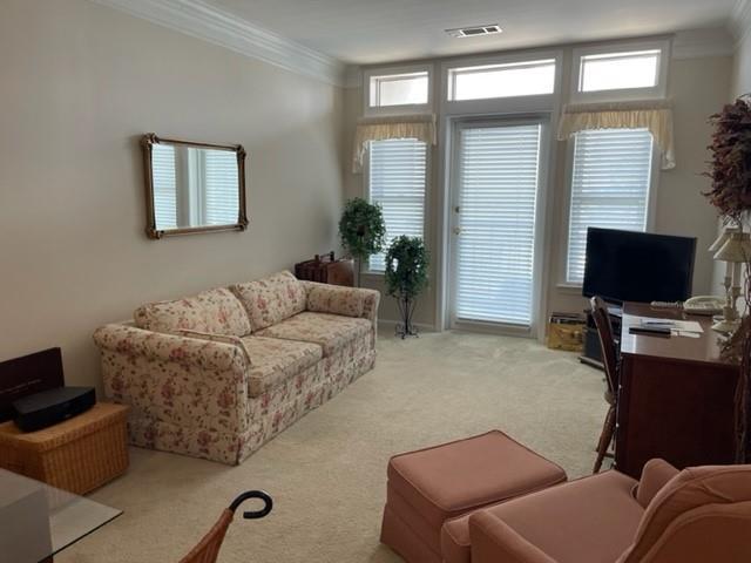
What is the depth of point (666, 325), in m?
2.865
